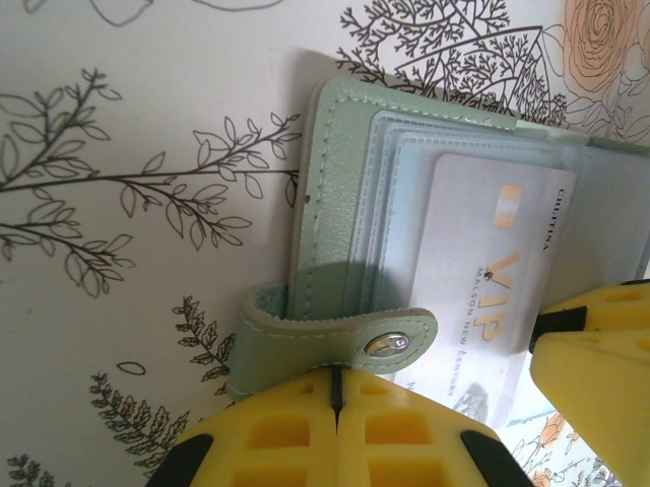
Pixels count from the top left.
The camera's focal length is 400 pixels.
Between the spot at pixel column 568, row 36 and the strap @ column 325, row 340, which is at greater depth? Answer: The spot at pixel column 568, row 36.
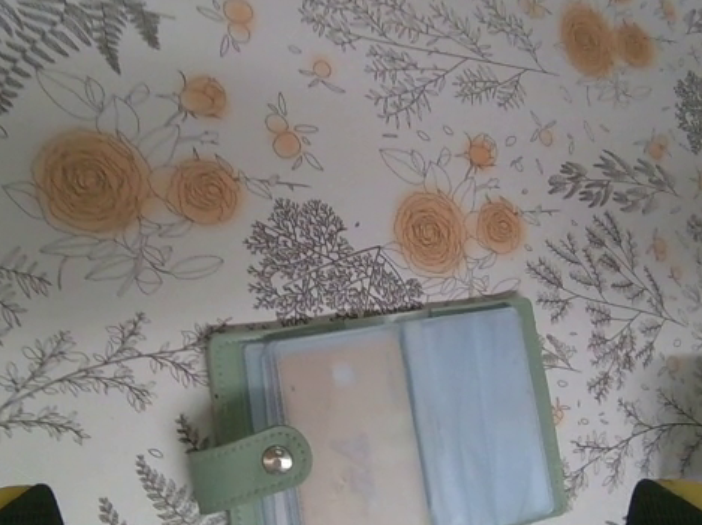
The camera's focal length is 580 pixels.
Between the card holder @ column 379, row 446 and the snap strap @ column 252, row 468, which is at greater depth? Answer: The card holder.
